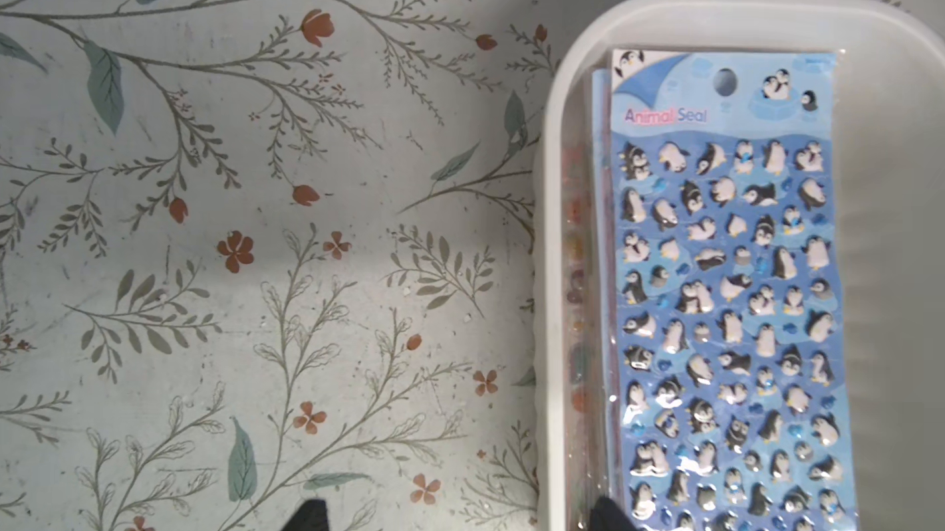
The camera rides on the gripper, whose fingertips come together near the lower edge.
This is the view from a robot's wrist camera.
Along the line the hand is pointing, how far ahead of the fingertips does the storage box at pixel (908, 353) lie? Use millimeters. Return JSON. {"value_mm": 85}
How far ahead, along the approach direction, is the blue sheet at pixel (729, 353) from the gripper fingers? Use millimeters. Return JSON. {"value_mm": 76}
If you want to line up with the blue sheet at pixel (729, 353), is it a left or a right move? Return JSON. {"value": "right"}
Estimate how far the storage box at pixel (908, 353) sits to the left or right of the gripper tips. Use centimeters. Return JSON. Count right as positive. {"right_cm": 18.4}
